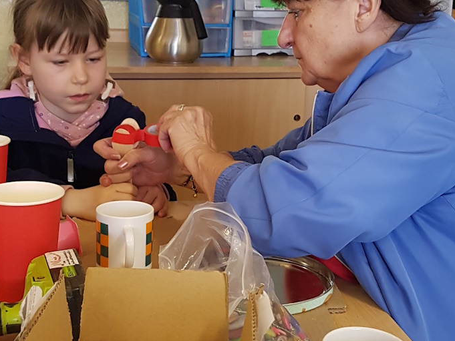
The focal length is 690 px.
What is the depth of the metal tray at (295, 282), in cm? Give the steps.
Edge pixels: (270, 277), (334, 277)
True size: about 9.3 cm
Size in pixels = 334 - 270 = 64 px
Depth = focal length * true size / size in pixels = 690 * 9.3 / 64 = 100.3 cm
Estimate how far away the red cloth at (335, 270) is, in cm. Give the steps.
Edge pixels: (312, 256), (356, 280)
True size: about 7.7 cm
Size in pixels = sqrt((356 - 312)^2 + (280 - 256)^2) = 50 px
Depth = focal length * true size / size in pixels = 690 * 7.7 / 50 = 106.3 cm
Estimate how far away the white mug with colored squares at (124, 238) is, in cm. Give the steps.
Edge pixels: (125, 200), (125, 267)
True size: about 8.5 cm
Size in pixels = 267 - 200 = 67 px
Depth = focal length * true size / size in pixels = 690 * 8.5 / 67 = 87.5 cm
